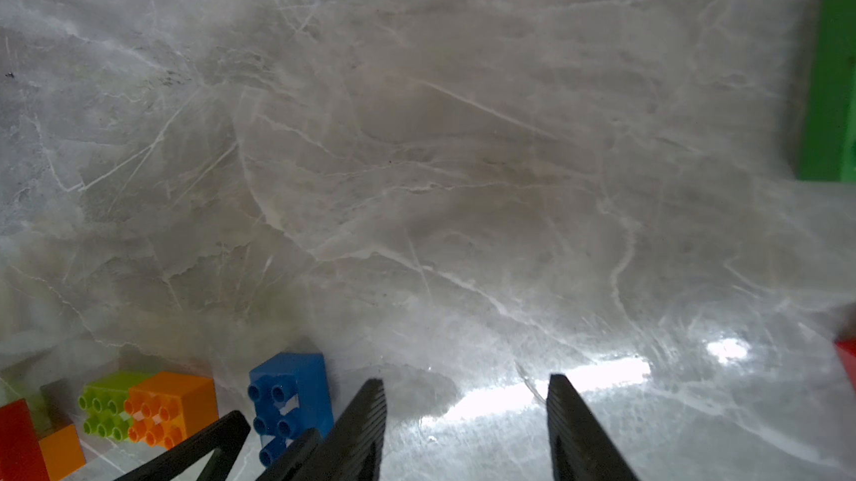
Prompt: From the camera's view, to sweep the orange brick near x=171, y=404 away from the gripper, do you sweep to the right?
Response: No

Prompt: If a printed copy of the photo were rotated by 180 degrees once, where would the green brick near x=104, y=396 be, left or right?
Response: Right

